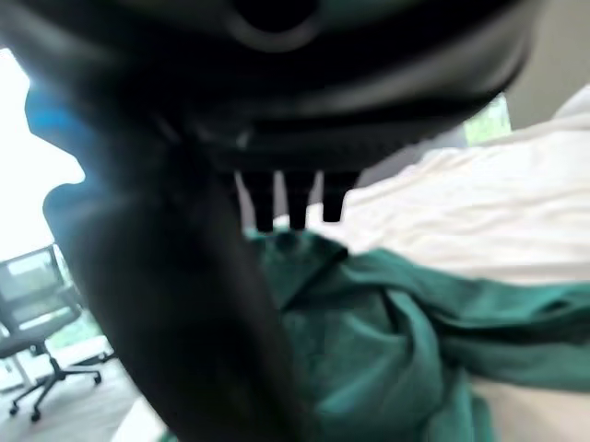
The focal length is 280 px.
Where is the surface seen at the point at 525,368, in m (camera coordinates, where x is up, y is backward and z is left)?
(-0.061, -0.122, -0.102)

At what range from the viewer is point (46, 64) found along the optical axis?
4.7 cm

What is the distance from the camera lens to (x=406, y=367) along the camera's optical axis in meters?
0.105

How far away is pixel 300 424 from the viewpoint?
79mm

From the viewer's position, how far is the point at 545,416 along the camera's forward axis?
0.107 metres

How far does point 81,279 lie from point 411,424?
0.357 feet

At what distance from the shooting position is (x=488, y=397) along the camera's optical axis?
0.393 feet

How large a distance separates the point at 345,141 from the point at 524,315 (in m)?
0.133

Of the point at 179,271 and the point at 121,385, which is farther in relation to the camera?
the point at 121,385

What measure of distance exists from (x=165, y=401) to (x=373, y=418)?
0.073m

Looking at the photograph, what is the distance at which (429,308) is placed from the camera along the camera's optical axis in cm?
13.4

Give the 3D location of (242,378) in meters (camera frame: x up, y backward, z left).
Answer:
(-0.033, -0.062, 0.012)

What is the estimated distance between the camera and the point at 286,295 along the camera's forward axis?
141 millimetres

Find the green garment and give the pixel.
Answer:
[395, 341]

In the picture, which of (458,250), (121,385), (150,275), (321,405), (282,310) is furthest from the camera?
(121,385)

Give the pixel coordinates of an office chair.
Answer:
[36,341]

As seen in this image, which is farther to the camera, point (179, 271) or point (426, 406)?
point (426, 406)

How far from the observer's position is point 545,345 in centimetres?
12.4

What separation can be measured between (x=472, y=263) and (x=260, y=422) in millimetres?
258
